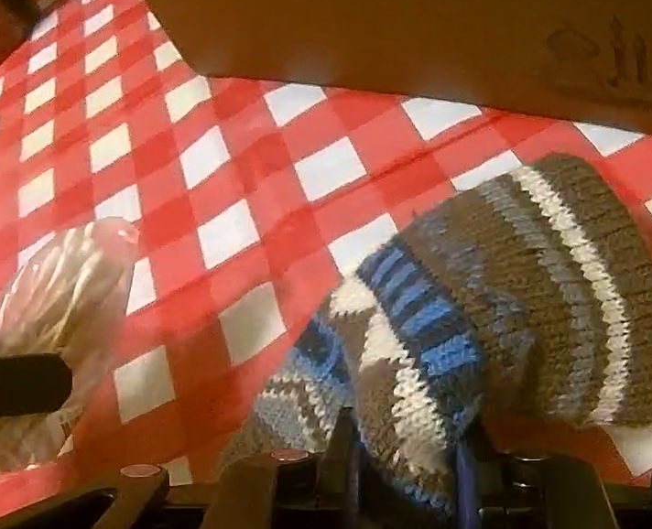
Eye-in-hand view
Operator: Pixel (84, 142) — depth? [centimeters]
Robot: About 39 centimeters from the camera.
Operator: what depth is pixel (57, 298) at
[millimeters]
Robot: I'd estimate 208 millimeters.
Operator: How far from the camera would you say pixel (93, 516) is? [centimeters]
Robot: The depth is 8 centimeters.
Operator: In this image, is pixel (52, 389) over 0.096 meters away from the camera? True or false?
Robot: true
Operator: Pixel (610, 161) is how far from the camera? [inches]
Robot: 9 inches from the camera.
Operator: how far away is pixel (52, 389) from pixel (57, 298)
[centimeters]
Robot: Somewhere around 3 centimeters.
